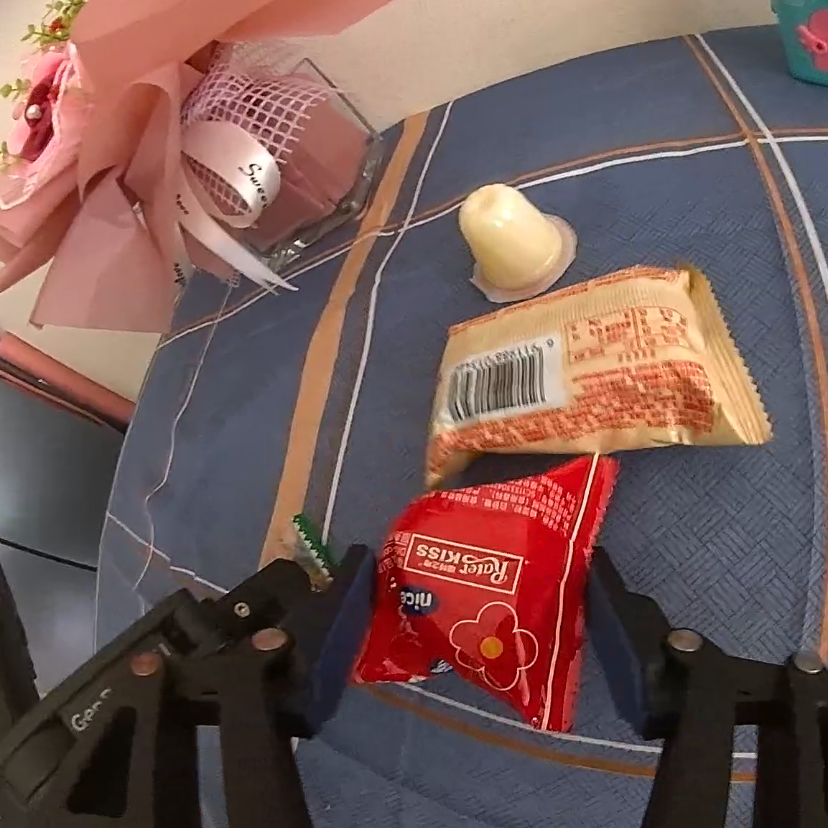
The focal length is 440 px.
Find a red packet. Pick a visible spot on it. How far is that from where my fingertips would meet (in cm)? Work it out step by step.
Where the fingertips would meet: pixel (475, 558), depth: about 12.9 cm
Red packet: pixel (482, 571), depth: about 9.8 cm
Ahead = object depth - fingertip depth = 9.8 - 12.9 = -3.1 cm
Right of the fingertips: about 0.1 cm
Down from the fingertips: about -0.6 cm
Straight-line distance = sqrt(ahead^2 + right^2 + down^2) = sqrt((-3.1)^2 + 0.1^2 + (-0.6)^2) = 3.2 cm
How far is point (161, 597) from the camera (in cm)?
25.2
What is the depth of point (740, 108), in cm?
14.2
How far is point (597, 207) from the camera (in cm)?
16.5
